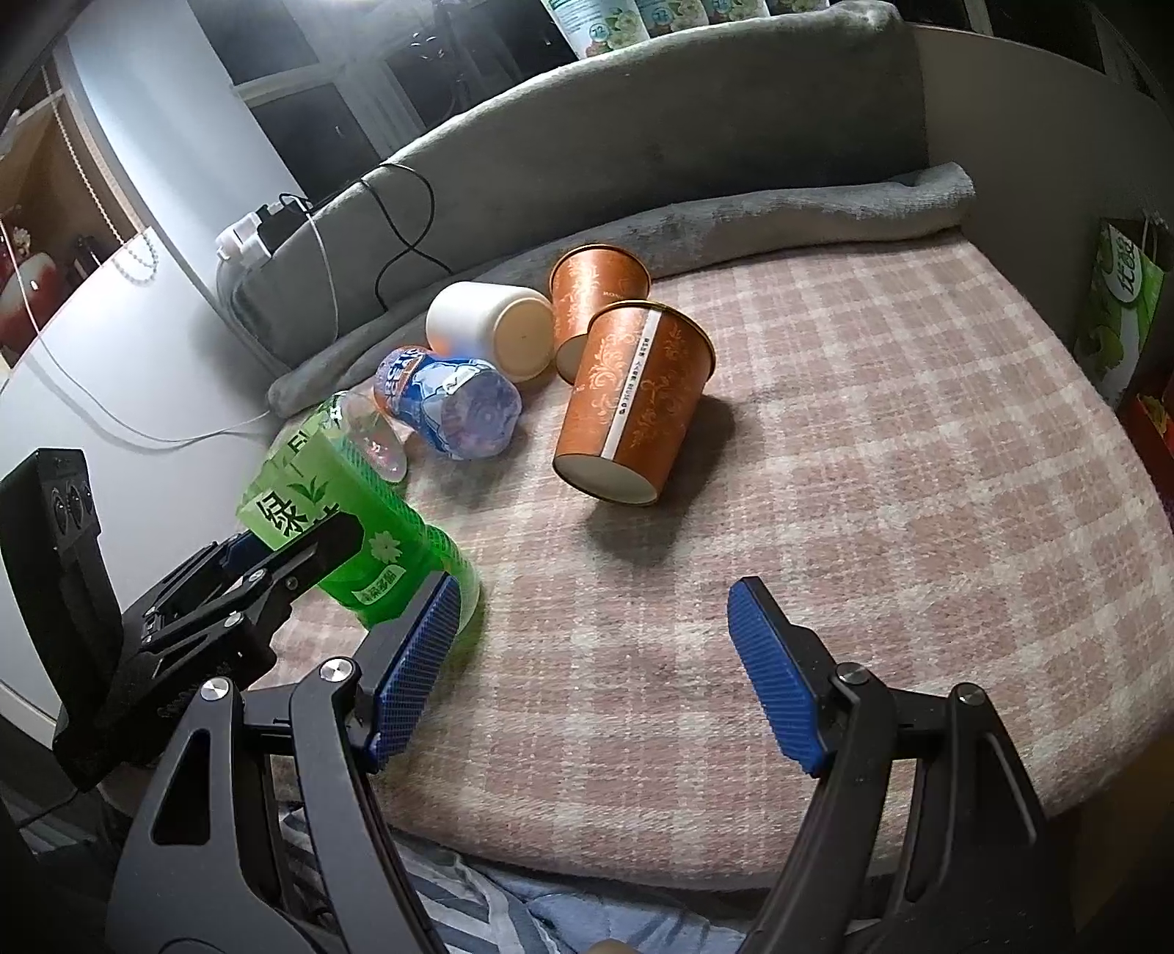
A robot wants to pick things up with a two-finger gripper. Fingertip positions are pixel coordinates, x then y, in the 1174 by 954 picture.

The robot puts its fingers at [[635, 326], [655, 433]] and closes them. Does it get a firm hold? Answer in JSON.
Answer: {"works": false, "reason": "slips"}

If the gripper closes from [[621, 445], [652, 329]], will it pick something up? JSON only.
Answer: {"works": false, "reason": "slips"}

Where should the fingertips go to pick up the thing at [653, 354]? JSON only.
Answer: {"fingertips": [[566, 396], [718, 397]]}

